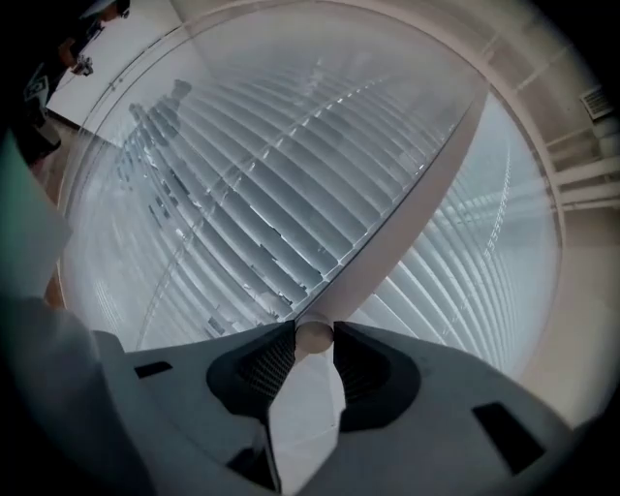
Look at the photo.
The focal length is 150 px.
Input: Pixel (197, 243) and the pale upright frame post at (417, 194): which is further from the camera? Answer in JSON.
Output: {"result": "pixel (197, 243)"}
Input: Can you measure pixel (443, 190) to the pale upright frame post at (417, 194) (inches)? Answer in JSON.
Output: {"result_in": 1.5}
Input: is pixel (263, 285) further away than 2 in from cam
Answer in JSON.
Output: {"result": true}
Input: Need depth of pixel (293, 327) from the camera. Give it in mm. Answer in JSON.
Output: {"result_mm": 101}
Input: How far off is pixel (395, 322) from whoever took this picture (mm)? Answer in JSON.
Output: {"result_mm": 145}
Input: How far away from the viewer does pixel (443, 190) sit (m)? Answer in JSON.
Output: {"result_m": 0.115}
